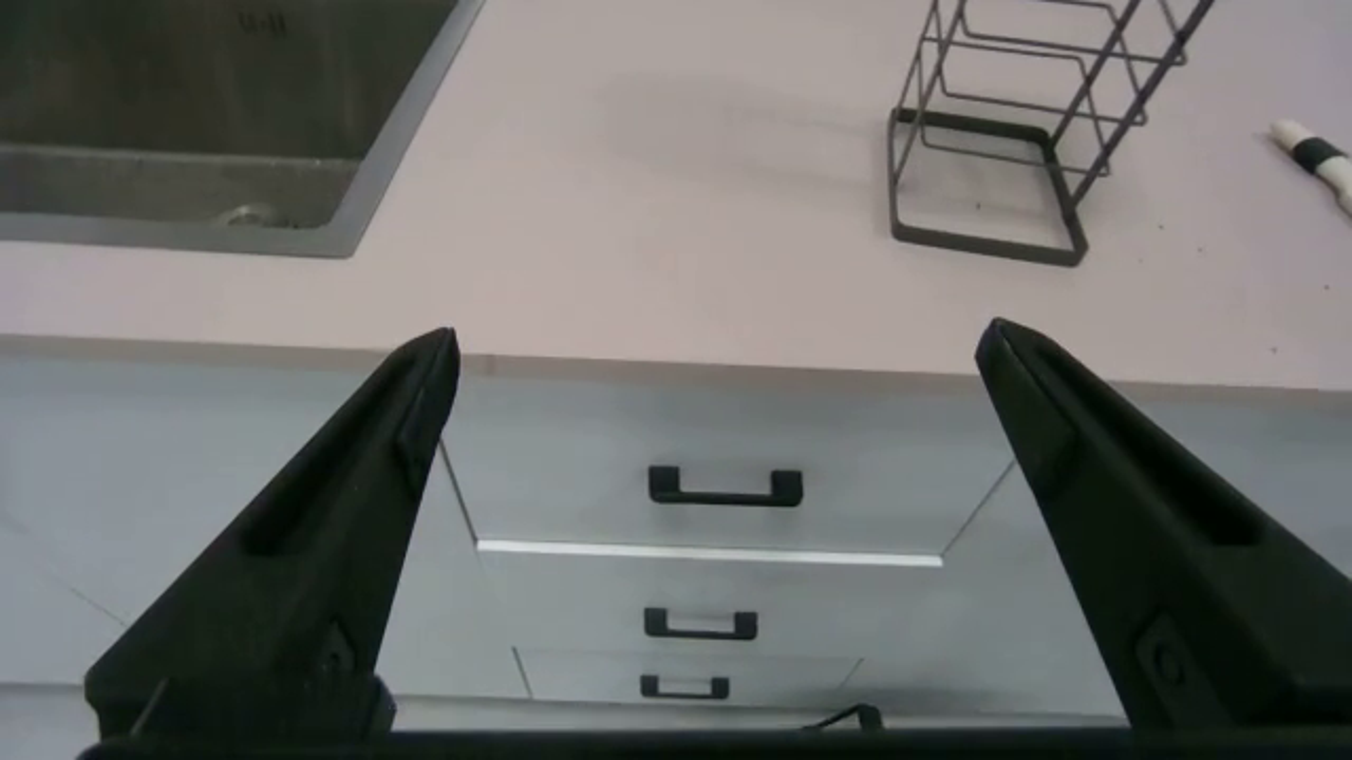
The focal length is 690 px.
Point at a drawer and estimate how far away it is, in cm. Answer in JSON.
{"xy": [556, 442], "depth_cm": 42.1}
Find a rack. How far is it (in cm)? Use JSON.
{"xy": [1040, 138], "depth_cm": 50.5}
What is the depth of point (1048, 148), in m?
0.496
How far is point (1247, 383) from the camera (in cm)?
36.0
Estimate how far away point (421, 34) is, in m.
0.653
